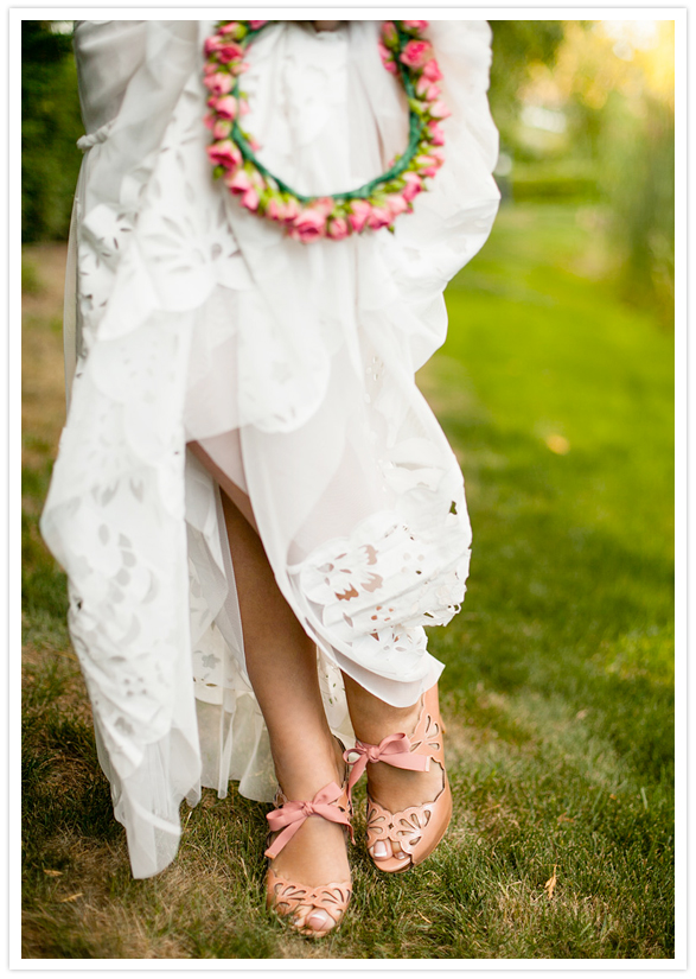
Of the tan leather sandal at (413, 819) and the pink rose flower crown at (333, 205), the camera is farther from the tan leather sandal.
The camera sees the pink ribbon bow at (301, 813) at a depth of 1.35m.
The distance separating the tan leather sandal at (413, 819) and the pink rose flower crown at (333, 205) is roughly 0.68m.
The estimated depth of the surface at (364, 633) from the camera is 1.30m.
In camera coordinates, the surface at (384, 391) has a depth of 1.32m.
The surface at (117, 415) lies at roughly 1.19m from the camera.
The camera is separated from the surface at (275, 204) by 1.17m.
